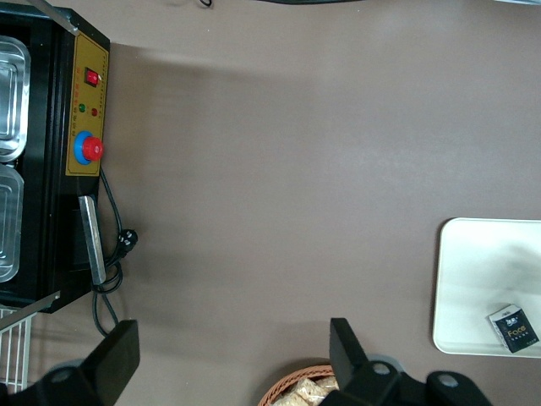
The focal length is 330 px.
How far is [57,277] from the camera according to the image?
48.6 centimetres

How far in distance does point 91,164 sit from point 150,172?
0.307 ft

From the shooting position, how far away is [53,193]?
0.460m

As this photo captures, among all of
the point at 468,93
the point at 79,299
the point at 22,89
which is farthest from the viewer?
the point at 79,299

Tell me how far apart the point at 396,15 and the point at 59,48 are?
525 mm

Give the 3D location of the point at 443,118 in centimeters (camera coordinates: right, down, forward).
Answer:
(29.7, -15.4, 56.8)

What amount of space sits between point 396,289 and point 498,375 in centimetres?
24.8

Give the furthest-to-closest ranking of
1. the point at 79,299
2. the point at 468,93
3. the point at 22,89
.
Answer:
the point at 79,299, the point at 468,93, the point at 22,89

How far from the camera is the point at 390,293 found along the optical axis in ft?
1.949

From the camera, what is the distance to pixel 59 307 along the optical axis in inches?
19.87

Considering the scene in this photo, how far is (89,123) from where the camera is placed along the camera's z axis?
1.705ft

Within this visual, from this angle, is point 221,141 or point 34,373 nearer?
point 221,141

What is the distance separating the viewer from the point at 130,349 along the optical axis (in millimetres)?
127

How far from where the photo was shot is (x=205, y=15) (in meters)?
0.563

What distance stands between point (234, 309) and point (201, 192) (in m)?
0.222

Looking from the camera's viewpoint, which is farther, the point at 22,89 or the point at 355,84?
the point at 355,84

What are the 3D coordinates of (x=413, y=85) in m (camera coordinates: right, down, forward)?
(0.244, -0.210, 0.564)

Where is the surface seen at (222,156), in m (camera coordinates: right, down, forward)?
(-0.089, -0.091, 0.580)

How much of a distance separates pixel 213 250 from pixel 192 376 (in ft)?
0.803

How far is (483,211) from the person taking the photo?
1.896ft

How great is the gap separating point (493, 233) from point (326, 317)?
1.101 feet

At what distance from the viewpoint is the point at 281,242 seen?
1.938 ft
